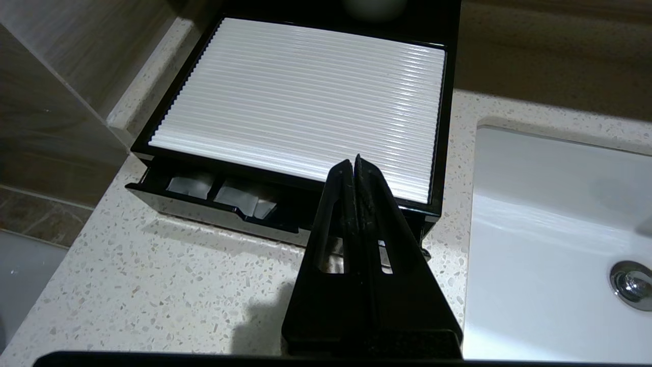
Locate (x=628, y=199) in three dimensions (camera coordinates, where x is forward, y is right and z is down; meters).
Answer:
(0.341, 0.314, 0.010)

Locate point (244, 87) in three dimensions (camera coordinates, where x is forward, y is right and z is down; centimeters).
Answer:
(25.4, -6.3, -7.8)

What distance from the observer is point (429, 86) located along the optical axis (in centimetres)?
25.0

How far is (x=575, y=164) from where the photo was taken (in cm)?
32.9

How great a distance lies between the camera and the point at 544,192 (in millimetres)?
368

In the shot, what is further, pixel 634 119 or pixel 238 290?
pixel 634 119

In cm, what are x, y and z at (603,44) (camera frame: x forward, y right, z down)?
(33.5, 28.3, -14.9)

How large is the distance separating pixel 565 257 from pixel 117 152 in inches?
20.05

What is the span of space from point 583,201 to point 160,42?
0.47 meters

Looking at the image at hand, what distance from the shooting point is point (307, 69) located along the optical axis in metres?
0.26

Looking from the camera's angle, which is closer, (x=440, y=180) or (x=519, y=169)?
(x=440, y=180)

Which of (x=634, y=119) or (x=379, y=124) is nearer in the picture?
(x=379, y=124)

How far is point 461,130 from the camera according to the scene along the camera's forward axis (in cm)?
31.4

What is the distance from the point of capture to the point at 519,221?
400mm

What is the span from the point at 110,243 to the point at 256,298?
0.430 feet

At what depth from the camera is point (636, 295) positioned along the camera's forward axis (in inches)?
14.89

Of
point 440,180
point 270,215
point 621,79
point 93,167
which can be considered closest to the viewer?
point 440,180

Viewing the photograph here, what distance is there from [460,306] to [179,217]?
23.4 centimetres

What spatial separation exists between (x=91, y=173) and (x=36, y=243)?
22.9 centimetres

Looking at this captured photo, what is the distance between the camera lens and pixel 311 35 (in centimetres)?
27.9

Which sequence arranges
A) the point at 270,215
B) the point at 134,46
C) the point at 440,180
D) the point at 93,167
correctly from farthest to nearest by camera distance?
1. the point at 93,167
2. the point at 134,46
3. the point at 270,215
4. the point at 440,180

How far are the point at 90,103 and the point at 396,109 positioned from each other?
0.24m

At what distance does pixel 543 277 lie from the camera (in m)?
0.38
